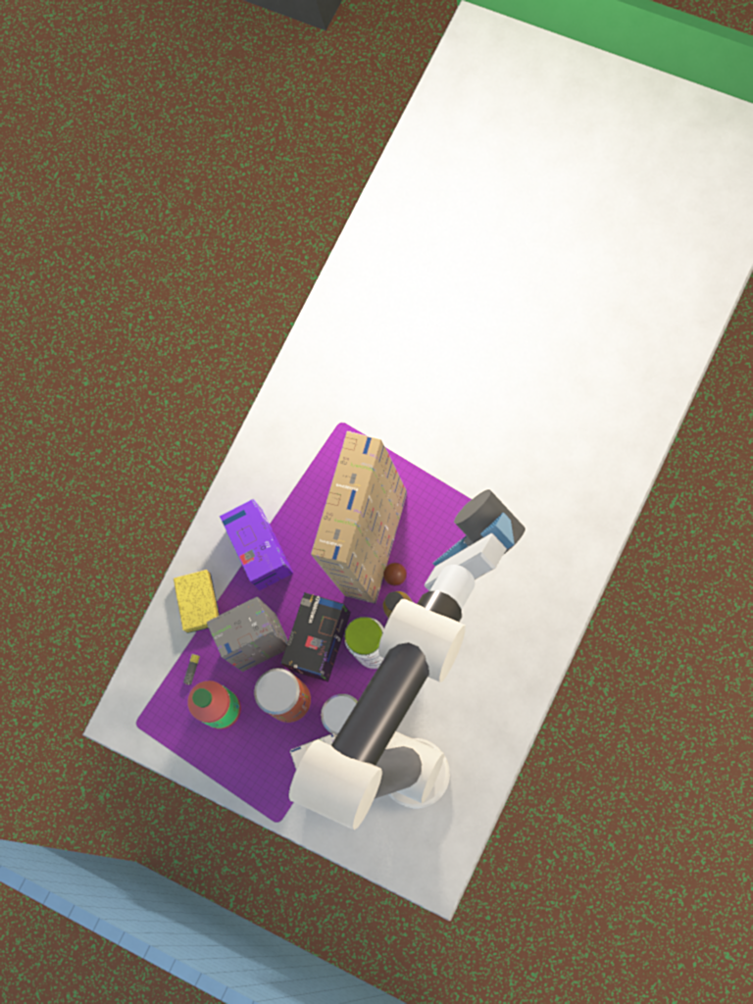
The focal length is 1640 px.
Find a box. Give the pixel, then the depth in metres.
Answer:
[316, 636], 2.695 metres

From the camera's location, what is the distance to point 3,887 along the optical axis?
3.436 m

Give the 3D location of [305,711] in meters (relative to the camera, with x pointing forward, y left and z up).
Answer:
(2.725, 0.118, -0.347)

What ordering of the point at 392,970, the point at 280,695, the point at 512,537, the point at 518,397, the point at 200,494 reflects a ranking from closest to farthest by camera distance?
the point at 512,537 → the point at 280,695 → the point at 518,397 → the point at 392,970 → the point at 200,494

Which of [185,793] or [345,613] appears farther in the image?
[185,793]

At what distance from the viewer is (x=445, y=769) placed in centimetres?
265.2

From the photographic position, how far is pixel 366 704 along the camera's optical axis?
2146 millimetres

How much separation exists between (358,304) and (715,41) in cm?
75.3

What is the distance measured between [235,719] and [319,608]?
238mm

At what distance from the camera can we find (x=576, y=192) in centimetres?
291.4

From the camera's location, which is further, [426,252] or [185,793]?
[185,793]

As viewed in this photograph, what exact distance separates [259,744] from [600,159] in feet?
3.903

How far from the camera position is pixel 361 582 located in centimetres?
262.1

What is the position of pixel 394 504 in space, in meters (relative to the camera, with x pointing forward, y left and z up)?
(2.736, -0.030, -0.004)

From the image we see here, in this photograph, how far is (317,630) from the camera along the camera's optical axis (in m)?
2.697

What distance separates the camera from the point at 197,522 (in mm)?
2858

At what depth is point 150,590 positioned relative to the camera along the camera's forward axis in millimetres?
3556

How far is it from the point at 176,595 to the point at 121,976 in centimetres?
99.5
